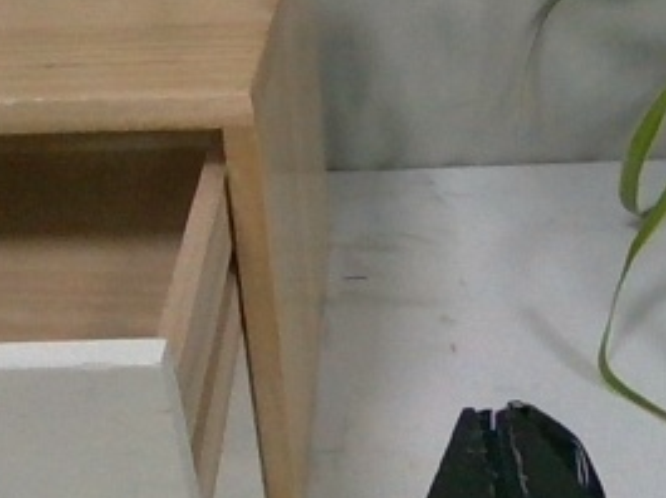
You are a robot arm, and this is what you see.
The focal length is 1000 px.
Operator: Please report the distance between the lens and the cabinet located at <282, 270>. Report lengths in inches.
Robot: 14.6 in.
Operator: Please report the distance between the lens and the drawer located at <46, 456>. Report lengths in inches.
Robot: 9.5 in.
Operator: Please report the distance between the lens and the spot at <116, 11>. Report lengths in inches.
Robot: 15.1 in.
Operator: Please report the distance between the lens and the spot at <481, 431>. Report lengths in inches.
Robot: 3.8 in.
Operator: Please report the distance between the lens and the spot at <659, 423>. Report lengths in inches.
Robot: 19.1 in.
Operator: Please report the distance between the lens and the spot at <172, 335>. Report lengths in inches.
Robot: 9.7 in.
